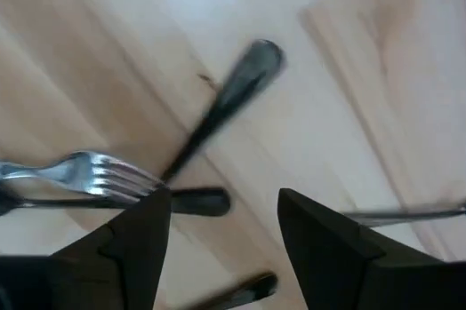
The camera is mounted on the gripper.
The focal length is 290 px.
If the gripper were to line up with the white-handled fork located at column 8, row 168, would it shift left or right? left
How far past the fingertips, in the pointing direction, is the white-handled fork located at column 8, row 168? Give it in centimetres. about 3.2 centimetres
